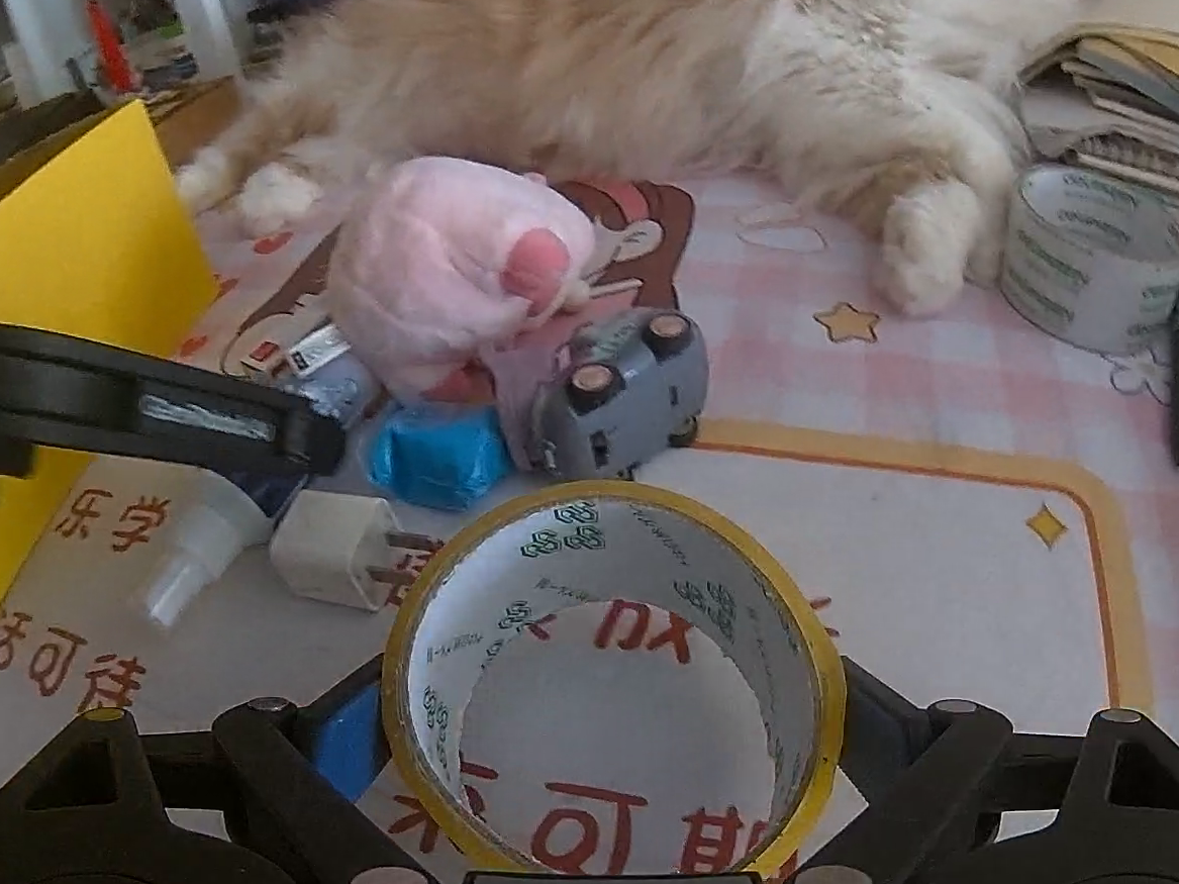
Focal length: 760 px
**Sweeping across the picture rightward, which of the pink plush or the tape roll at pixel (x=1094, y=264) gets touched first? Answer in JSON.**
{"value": "the pink plush"}

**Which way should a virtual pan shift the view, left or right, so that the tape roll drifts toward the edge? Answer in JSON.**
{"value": "left"}

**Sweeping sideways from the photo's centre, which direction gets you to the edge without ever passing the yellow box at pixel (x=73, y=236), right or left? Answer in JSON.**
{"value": "right"}

